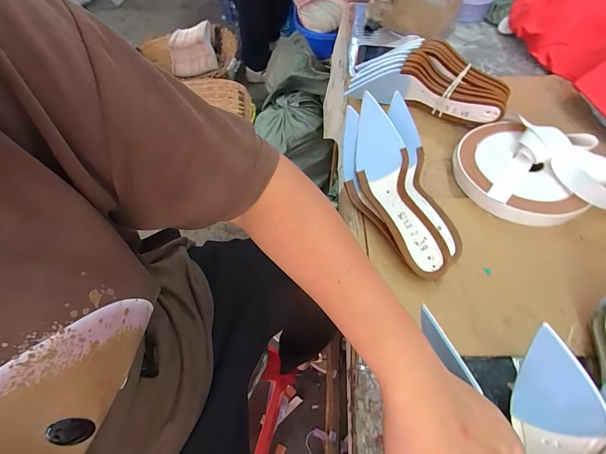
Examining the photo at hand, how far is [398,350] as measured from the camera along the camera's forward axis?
23.2cm

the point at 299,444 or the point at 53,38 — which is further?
the point at 299,444

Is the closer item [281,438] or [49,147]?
[49,147]

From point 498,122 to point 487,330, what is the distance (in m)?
0.332

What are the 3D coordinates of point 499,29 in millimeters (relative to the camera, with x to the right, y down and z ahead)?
(428, -431, 672)

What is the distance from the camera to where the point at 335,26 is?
965 millimetres

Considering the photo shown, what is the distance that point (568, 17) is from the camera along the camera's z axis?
1.813 feet

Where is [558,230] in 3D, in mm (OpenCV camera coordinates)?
(339, 5, 410)

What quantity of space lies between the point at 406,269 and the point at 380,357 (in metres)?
0.180

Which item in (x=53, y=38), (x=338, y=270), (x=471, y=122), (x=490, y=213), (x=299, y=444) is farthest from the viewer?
(x=299, y=444)

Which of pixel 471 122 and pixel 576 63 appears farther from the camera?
pixel 576 63

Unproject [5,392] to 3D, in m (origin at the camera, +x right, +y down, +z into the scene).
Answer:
(-0.163, 0.091, 0.169)

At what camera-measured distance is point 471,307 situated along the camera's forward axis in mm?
367

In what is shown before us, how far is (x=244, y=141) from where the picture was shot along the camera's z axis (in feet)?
0.863

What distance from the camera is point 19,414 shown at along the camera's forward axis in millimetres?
176

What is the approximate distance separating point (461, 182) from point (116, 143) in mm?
438

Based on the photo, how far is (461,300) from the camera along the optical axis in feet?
1.218

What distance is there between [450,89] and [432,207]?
0.693ft

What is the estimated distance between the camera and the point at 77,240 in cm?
19.6

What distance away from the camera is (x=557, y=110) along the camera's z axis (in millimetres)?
558

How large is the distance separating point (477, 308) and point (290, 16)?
6.096ft

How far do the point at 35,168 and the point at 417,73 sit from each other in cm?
53.1

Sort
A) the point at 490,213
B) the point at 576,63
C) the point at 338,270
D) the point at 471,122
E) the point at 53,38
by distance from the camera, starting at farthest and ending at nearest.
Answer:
the point at 576,63 > the point at 471,122 > the point at 490,213 > the point at 338,270 > the point at 53,38
